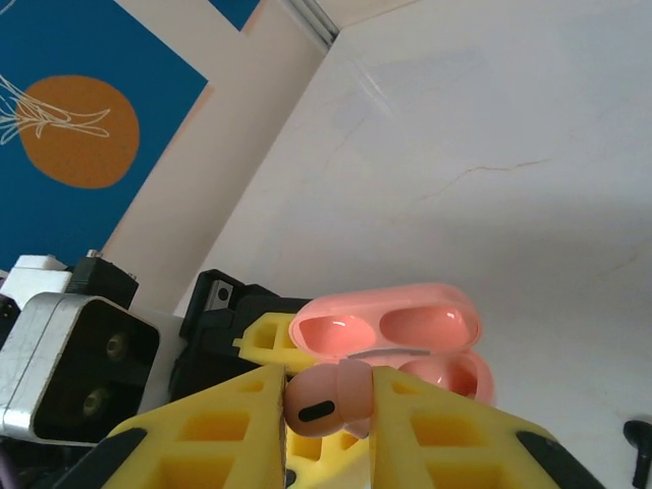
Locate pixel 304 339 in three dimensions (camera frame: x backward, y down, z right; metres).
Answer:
(-0.133, 0.032, -0.007)

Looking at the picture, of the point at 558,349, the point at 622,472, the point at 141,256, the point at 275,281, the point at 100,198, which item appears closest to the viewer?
the point at 622,472

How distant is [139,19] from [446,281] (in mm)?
594

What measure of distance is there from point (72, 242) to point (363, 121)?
0.463 meters

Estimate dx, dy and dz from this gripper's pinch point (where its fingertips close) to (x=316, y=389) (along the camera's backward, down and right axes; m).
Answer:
(0.009, -0.003, -0.003)

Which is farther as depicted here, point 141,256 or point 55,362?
point 141,256

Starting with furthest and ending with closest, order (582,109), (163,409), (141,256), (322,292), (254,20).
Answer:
(254,20) > (141,256) > (322,292) > (582,109) > (163,409)

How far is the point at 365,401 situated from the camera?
0.084 meters

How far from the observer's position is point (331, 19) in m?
0.769

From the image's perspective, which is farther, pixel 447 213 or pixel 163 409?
pixel 447 213

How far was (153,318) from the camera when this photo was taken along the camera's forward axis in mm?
165

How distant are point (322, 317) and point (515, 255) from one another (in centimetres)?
23.1

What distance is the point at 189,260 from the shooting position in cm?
71.1

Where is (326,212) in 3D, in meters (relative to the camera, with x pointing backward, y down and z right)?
(-0.495, -0.040, 0.003)

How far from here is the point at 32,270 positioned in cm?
14.4

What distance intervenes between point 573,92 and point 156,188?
1.916 feet

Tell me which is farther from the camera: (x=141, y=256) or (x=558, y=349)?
(x=141, y=256)

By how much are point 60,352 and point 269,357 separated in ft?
0.224

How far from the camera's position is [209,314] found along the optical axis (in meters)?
0.175

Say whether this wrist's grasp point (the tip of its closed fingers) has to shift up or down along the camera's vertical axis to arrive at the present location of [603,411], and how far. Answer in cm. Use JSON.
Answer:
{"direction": "down", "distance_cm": 6.2}

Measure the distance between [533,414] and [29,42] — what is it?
701mm

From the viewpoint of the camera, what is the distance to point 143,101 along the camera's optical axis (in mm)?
622

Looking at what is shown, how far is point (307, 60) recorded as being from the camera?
2.598 ft

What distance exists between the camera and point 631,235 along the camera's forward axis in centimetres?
26.0

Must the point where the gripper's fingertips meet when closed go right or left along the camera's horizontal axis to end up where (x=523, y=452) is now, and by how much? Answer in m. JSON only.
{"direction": "right", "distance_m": 0.028}

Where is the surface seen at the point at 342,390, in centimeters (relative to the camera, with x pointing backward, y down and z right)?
(-8.4, 3.1, 0.4)

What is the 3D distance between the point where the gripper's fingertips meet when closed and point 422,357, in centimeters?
4.1
